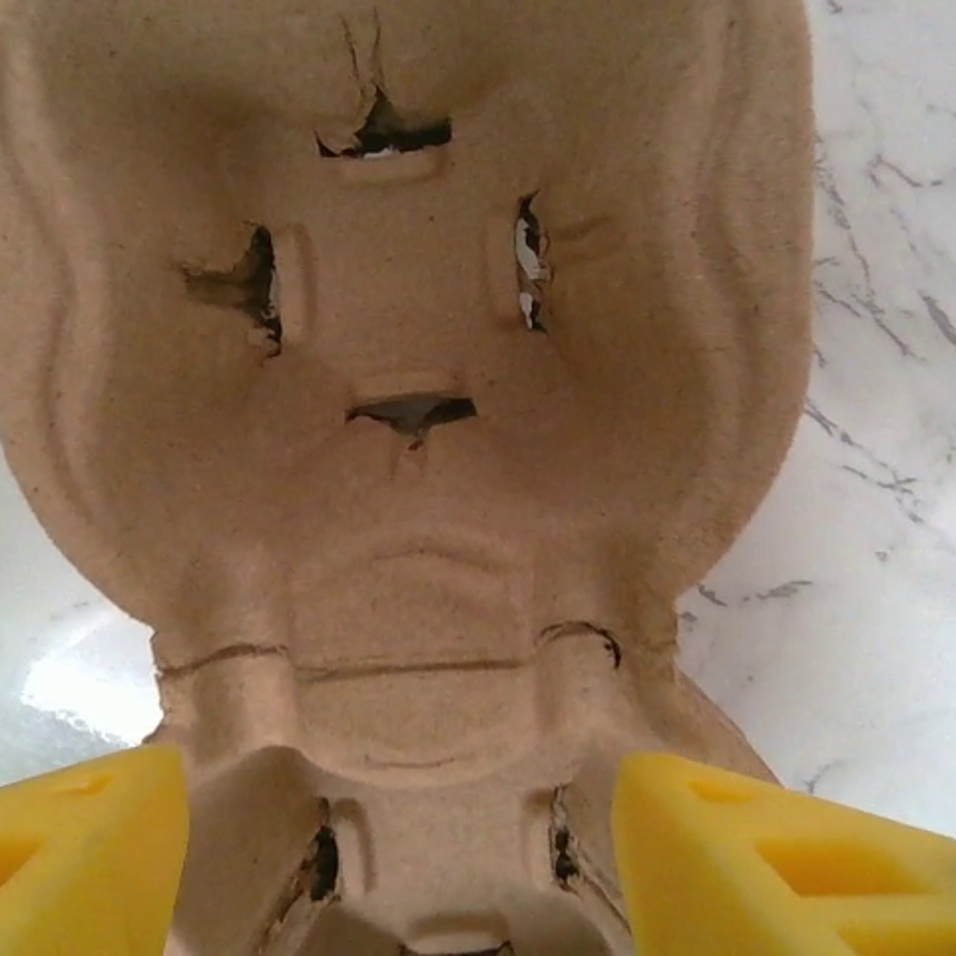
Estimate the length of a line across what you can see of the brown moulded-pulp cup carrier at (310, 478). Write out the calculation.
Actual span ≈ 9.6 cm
Opposite edges: (18, 478), (771, 478)
Apparent span = 771 - 18 = 753 px
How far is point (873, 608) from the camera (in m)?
0.161
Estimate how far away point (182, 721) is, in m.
0.103
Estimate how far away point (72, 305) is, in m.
0.100
